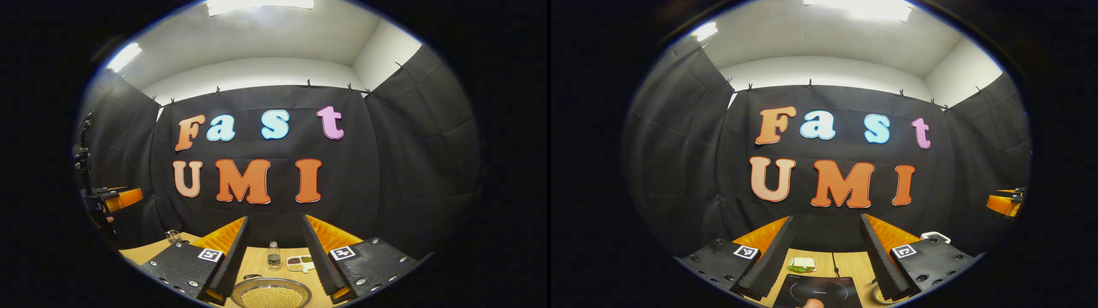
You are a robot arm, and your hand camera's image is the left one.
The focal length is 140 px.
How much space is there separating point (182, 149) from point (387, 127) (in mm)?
1492

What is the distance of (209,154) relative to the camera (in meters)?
0.854

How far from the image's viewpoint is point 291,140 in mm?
852

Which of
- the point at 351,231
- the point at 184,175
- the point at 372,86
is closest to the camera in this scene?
the point at 351,231

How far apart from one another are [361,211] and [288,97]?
1.042 m

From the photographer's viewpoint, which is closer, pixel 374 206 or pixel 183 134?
pixel 374 206

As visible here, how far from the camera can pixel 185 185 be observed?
2.653 feet

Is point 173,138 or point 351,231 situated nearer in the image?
point 351,231

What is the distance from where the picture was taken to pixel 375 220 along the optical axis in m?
0.657

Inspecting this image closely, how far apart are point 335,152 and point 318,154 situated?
123 mm

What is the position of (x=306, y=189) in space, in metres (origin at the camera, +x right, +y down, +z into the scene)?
(0.204, 0.219, 0.797)

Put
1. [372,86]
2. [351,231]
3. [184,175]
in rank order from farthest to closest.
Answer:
[372,86] > [184,175] > [351,231]

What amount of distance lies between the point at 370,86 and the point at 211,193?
90.35 inches

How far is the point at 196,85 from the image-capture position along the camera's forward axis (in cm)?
134.7

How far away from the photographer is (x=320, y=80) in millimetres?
1456

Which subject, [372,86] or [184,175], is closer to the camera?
[184,175]

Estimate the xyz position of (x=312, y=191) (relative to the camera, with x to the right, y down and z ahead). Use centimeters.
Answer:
(23.6, 23.5, 79.3)

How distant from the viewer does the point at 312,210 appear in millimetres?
771

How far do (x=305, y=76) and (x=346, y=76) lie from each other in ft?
2.198

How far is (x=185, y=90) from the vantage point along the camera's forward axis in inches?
52.23

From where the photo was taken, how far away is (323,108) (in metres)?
0.881

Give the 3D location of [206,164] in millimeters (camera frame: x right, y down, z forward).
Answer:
(-441, 57, 840)

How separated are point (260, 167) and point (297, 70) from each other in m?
1.609
